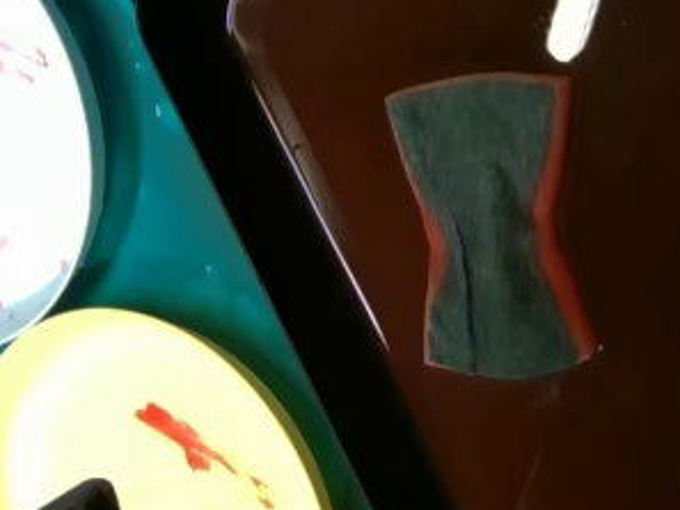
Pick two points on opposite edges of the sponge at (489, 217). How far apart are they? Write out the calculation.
True size ≈ 9.1 cm
Endpoints: (475, 74), (505, 379)
Size in pixels = sqrt((505 - 475)^2 + (379 - 74)^2) = 306 px
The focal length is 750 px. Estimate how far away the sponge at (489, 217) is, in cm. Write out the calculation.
Distance from the camera = focal length * true size / size in pixels = 750 * 9.1 / 306 = 22.3 cm
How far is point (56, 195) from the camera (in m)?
0.30
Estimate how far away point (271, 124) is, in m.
0.27
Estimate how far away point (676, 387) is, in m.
0.24
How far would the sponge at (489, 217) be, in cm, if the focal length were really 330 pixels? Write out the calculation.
Distance from the camera = focal length * true size / size in pixels = 330 * 9.1 / 306 = 9.8 cm
